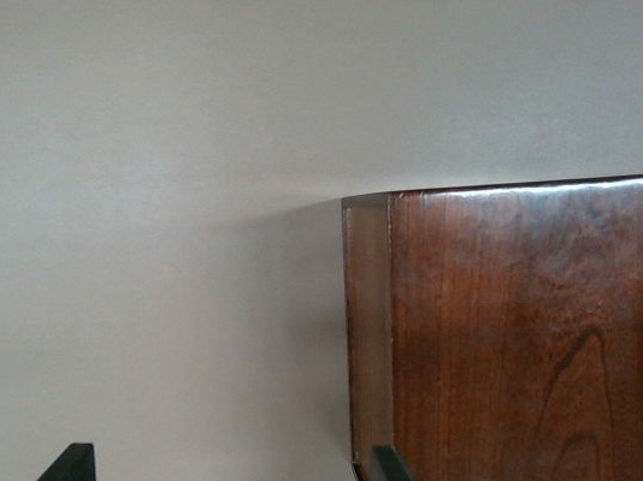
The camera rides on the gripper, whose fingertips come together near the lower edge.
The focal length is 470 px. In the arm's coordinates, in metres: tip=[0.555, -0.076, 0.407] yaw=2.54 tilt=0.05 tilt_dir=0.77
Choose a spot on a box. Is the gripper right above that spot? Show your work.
Box: pixel (511, 361)
Going straight down, the gripper lands at: (256, 297)
Gap right in the image ≈ 0.205 m
Gap up in the image ≈ -0.023 m
Image right, in the arm's axes = (cos(yaw), sin(yaw)) = (cos(2.54), sin(2.54)) = (-0.824, 0.566)
Image up, in the arm's axes = (-sin(yaw), cos(yaw)) = (-0.566, -0.824)
Move = gap right · image right + gap up · image up = 0.205 · (-0.824, 0.566) + (-0.023) · (-0.566, -0.824) = (-0.156, 0.135) m
Target = tip + move = (0.555, -0.076) + (-0.156, 0.135) = (0.399, 0.059) m
Length of the move = √((-0.156)² + 0.135²) = 0.206 m
Lined up (within 0.02 m)? 0.206 ≥ 0.02, so no
